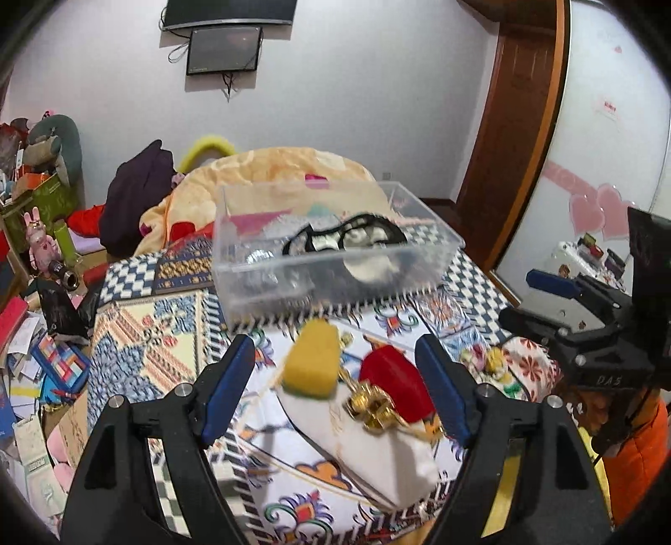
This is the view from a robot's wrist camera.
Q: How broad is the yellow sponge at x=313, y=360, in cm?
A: Looks like 3.7 cm.
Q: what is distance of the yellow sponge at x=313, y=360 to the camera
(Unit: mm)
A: The yellow sponge at x=313, y=360 sits about 170 mm away.
